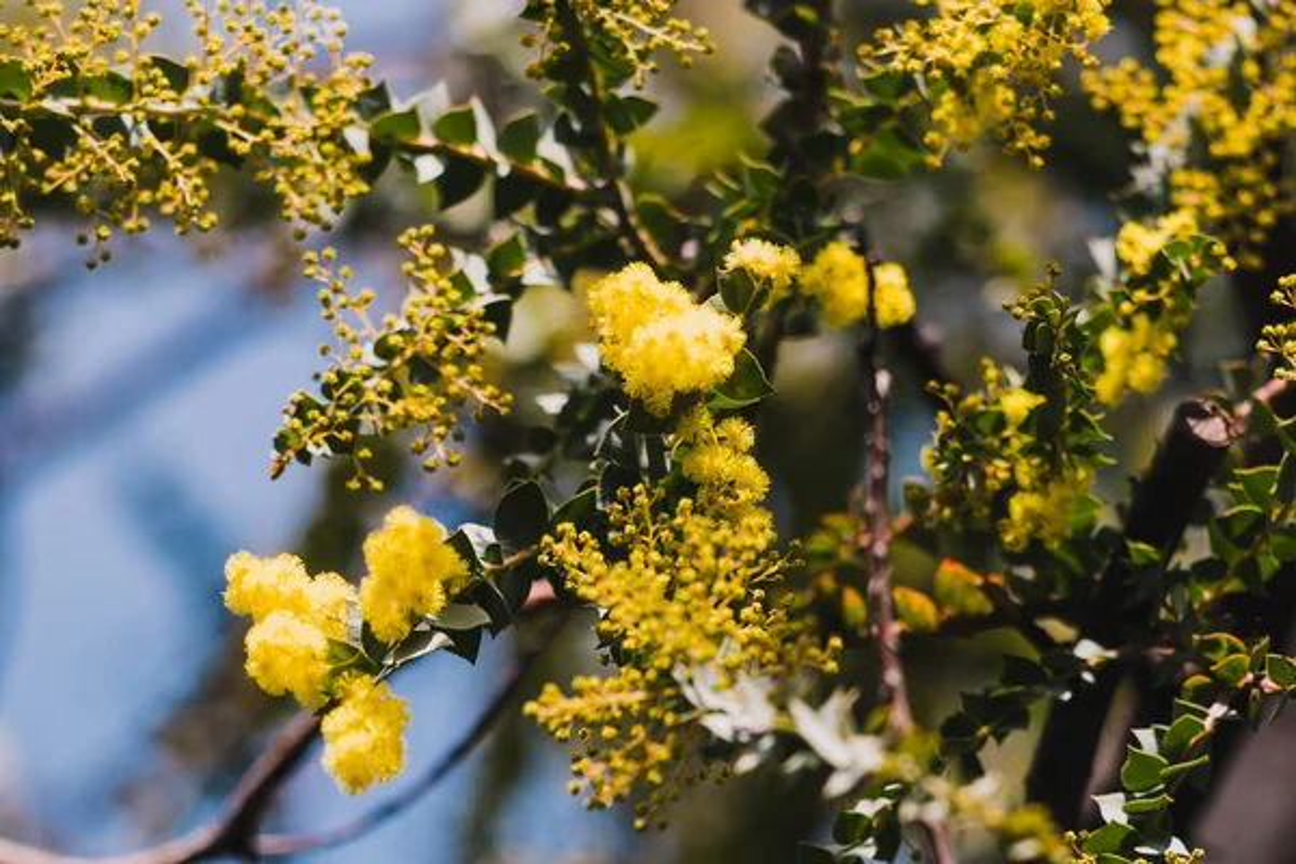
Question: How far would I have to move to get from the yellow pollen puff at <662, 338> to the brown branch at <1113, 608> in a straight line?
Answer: roughly 11.4 centimeters

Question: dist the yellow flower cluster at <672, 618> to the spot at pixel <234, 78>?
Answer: I'd say 13.4 centimeters.

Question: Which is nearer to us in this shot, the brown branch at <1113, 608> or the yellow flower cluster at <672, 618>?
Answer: The yellow flower cluster, it seems.

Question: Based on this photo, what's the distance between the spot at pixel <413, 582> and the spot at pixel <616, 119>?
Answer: They're about 11.2 centimeters apart.

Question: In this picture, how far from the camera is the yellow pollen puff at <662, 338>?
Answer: Roughly 35.8 centimeters.

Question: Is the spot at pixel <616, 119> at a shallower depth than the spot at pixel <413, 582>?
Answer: no

